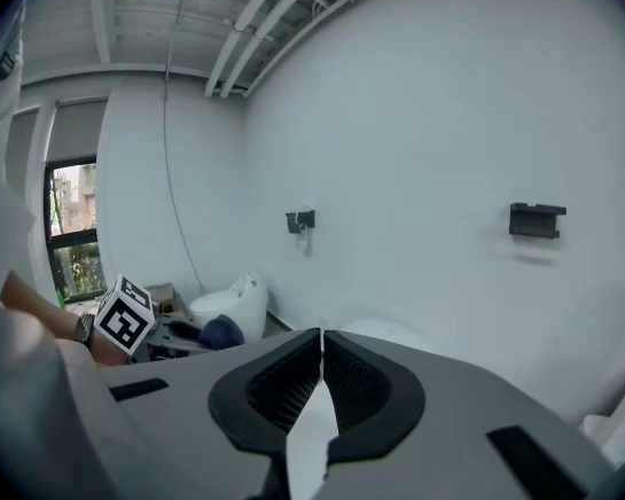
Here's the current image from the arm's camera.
3D dist the surface at x=202, y=168 to the toilet at x=396, y=331 - 2.017 metres.
the toilet at x=396, y=331/the surface at x=243, y=156 closer to camera - The toilet at x=396, y=331.
camera depth of the surface at x=202, y=168 - 1.478 metres.
foreground pick, the surface at x=293, y=139 vs the surface at x=243, y=116 - The surface at x=293, y=139.
depth at the surface at x=343, y=279 - 0.949 metres.
the surface at x=445, y=267–the surface at x=343, y=279 distance - 0.527 metres.
